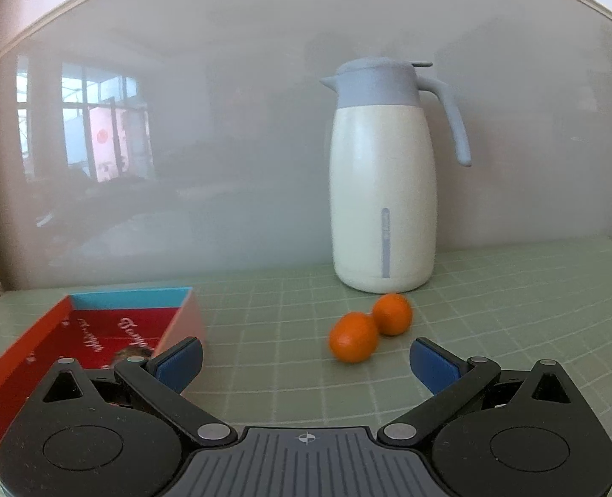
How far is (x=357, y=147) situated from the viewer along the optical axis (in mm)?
325

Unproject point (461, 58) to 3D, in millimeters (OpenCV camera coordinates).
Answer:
(239, -298, 385)

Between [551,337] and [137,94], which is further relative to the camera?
[137,94]

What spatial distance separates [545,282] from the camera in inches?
13.14

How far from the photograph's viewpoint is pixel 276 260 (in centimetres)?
48.7

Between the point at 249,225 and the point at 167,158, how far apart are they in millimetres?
166

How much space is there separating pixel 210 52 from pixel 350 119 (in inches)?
9.83

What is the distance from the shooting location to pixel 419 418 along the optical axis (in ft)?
0.208

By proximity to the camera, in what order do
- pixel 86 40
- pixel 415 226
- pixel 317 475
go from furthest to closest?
pixel 86 40
pixel 415 226
pixel 317 475

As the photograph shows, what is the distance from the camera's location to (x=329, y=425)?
0.638 ft

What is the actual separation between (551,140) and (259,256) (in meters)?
0.551

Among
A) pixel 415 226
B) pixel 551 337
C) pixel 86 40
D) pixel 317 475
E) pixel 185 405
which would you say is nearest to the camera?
pixel 317 475

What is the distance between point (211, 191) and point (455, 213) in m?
0.377

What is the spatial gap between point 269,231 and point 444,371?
39.1 cm

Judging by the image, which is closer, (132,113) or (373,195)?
(373,195)

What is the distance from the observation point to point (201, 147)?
0.434 m

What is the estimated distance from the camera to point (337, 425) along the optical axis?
19.4 centimetres

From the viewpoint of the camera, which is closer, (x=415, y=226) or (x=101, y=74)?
(x=415, y=226)

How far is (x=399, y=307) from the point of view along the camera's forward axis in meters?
0.279

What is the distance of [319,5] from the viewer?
366mm

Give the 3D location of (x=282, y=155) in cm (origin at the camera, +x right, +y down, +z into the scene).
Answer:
(-3.3, -13.3, 43.9)

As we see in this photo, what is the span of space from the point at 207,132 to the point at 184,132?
37 millimetres

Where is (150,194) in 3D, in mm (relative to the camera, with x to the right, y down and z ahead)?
(-244, -87, 454)
